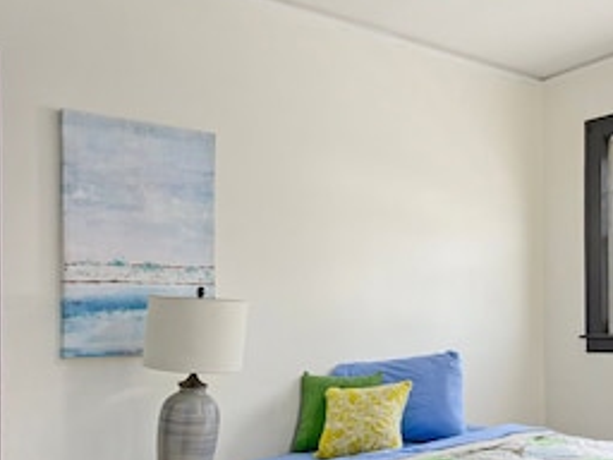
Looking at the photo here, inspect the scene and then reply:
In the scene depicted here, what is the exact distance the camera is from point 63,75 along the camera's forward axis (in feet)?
9.19

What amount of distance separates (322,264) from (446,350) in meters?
0.98

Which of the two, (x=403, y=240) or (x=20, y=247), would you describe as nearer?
(x=20, y=247)

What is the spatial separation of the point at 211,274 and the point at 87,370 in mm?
657

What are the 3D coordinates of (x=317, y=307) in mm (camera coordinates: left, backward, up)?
(-58, -3382, -391)

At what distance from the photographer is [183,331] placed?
241cm

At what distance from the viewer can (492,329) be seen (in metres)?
4.14

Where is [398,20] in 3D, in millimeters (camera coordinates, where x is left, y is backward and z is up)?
(-484, -3662, 1066)

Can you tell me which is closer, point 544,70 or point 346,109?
point 346,109

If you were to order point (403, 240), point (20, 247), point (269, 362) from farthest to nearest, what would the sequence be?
point (403, 240)
point (269, 362)
point (20, 247)

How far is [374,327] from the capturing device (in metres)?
3.58

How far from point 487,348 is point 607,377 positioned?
73cm

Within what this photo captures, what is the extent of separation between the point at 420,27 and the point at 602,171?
4.86 ft

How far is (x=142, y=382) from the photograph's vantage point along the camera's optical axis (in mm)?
2826

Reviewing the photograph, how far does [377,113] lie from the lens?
374 cm

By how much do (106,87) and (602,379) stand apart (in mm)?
3194

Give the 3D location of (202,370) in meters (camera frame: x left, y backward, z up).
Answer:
(0.36, -2.38, -0.49)

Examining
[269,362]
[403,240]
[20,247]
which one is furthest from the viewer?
[403,240]

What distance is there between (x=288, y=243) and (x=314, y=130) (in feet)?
1.93

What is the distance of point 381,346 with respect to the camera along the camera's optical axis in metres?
3.60

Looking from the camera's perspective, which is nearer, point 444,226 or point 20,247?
point 20,247

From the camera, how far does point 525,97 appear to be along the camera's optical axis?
4505mm

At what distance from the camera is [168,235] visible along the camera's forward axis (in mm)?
2938
